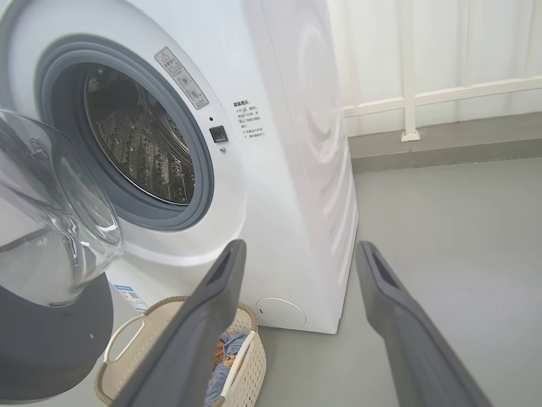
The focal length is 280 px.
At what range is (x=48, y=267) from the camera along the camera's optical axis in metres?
0.323

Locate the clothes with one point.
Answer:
[220, 351]

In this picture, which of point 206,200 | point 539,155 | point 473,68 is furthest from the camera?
point 473,68

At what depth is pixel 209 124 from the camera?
0.404 metres

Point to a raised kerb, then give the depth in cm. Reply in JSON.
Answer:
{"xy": [495, 135], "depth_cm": 97.5}

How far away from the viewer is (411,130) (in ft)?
3.714

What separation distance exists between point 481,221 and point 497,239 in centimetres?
8.3

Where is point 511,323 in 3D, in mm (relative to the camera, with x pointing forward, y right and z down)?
(480, 469, 233)

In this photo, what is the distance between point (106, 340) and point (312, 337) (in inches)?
15.52

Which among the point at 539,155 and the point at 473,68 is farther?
the point at 473,68

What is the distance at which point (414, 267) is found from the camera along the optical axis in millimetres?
674

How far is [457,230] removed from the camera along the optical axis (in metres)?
0.733

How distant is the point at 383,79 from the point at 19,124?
1.166 m

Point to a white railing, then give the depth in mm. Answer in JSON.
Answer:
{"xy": [495, 84], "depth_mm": 957}

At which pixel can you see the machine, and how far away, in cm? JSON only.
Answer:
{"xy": [282, 170], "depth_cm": 37.9}

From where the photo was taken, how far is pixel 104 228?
394 mm

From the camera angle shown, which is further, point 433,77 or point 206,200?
point 433,77

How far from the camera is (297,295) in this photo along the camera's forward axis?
0.518m

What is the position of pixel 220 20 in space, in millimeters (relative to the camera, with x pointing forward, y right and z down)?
(308, -53, -193)

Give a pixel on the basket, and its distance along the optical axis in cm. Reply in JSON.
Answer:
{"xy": [123, 351], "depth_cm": 56.1}

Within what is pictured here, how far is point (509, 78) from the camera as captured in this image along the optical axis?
964 mm

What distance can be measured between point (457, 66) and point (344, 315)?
1022 millimetres
